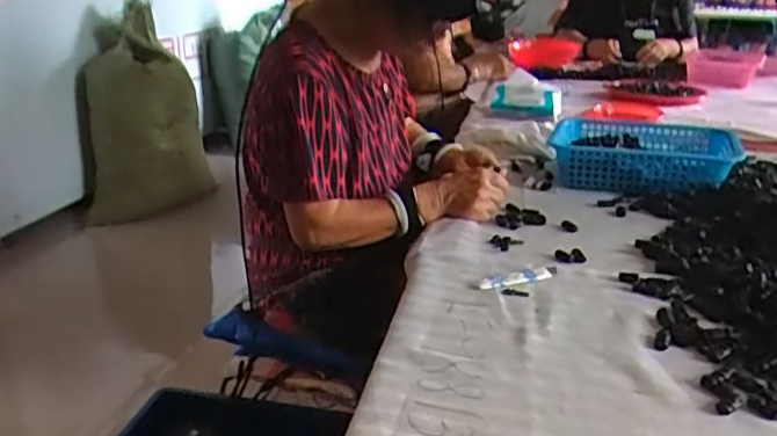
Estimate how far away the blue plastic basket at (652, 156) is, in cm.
120.7
